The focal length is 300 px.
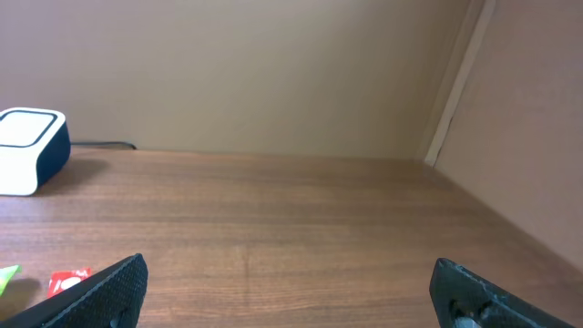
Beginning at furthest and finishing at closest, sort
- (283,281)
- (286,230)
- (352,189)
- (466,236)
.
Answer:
(352,189) > (466,236) > (286,230) > (283,281)

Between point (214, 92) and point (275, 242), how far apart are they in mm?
326

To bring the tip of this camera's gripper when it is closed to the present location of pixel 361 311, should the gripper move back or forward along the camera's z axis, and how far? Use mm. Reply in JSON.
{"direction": "forward", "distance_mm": 216}

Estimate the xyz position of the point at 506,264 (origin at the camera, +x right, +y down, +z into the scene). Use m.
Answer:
(0.310, 0.145, 0.417)

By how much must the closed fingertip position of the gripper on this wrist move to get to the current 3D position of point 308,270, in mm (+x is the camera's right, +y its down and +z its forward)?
(24, 93, 259)

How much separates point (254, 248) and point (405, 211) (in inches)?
11.06

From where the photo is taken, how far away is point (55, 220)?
0.37 meters

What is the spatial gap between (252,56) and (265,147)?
188 mm

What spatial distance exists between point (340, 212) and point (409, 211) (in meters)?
0.13

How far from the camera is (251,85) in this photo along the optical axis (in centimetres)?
57.8

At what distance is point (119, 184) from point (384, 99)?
54.5cm

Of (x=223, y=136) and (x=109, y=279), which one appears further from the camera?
(x=223, y=136)

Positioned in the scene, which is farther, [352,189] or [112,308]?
[352,189]

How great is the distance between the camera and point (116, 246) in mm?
344

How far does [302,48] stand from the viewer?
56.8 centimetres

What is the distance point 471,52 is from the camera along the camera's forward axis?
2.101 ft

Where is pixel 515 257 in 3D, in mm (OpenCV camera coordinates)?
(337, 141, 436)

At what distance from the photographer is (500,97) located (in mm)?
578

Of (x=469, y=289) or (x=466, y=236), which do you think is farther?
(x=466, y=236)

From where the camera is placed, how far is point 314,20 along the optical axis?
0.55 meters

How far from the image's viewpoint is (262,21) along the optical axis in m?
0.53

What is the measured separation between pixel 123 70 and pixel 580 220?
776 mm

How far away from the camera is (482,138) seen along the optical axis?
61.3 cm

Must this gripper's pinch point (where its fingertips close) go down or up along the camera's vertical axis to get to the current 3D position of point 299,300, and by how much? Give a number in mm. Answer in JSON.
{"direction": "down", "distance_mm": 110}

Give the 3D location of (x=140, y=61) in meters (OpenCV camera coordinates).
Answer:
(-0.261, -0.179, 0.518)

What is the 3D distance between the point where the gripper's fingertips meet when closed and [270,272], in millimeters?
263

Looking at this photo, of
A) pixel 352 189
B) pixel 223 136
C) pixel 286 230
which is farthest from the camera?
pixel 223 136
